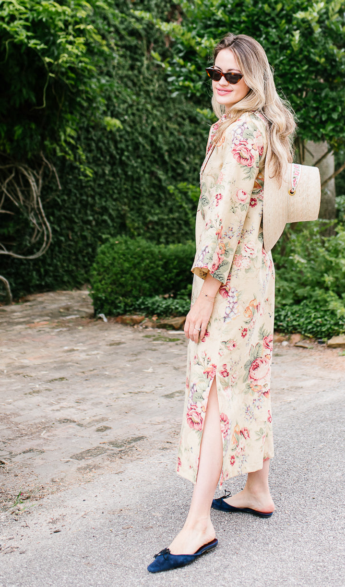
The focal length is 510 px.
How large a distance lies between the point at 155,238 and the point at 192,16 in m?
4.67

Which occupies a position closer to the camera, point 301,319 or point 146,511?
point 146,511

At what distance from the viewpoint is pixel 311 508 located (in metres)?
2.14

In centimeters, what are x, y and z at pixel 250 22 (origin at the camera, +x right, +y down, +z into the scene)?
(81, -282, 530)

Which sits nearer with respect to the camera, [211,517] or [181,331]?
[211,517]

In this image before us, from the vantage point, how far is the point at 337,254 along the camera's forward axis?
564 centimetres

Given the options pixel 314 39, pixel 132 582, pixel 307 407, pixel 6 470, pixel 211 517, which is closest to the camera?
pixel 132 582

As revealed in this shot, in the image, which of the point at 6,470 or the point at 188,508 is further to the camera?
the point at 6,470

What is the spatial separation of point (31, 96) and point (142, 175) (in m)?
3.44

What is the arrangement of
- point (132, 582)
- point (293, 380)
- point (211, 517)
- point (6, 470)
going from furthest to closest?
point (293, 380)
point (6, 470)
point (211, 517)
point (132, 582)

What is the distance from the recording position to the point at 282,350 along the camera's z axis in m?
5.00

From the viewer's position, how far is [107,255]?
652cm

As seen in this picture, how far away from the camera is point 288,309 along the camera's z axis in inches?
219

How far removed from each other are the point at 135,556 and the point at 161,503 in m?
0.40

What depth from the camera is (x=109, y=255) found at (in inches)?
256

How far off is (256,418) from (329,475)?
719 mm

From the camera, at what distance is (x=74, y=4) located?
5934 millimetres

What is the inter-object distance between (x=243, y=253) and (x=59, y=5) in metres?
5.31

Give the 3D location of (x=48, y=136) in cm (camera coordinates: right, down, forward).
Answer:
(-174, -220, 712)

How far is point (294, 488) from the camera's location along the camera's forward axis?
7.60ft

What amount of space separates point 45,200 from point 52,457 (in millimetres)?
5877

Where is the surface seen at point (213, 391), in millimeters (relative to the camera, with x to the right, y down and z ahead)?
(151, 361, 1868)

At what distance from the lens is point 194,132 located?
35.2ft
